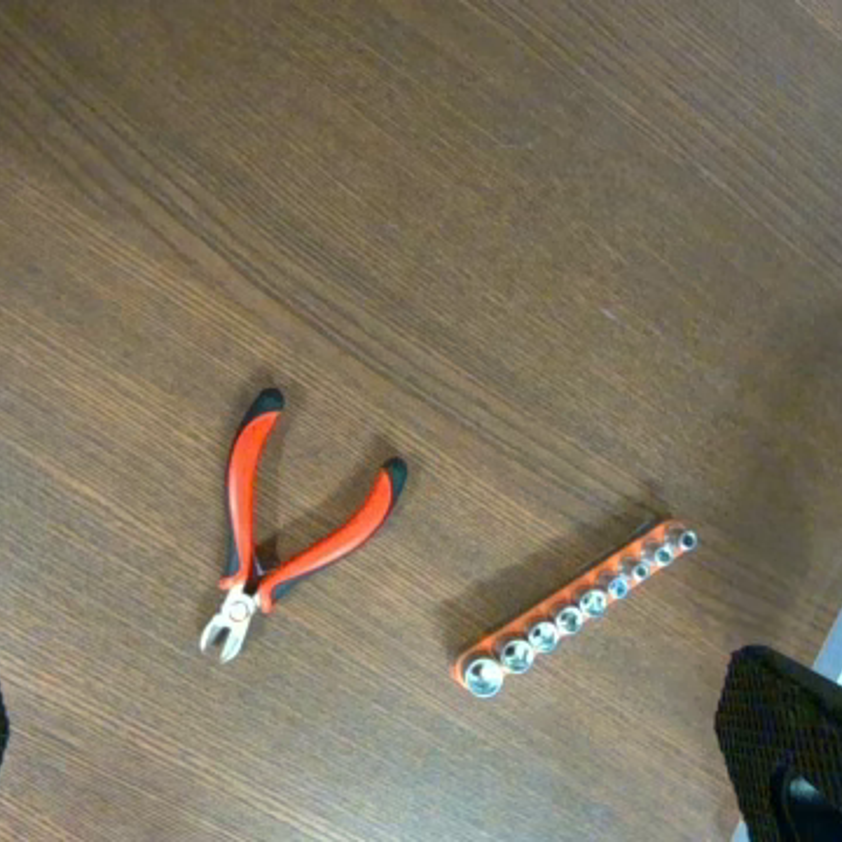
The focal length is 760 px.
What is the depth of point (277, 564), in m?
0.316
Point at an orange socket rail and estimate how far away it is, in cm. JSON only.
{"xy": [497, 656], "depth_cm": 31.8}
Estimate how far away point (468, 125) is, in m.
0.338
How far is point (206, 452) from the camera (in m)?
0.313
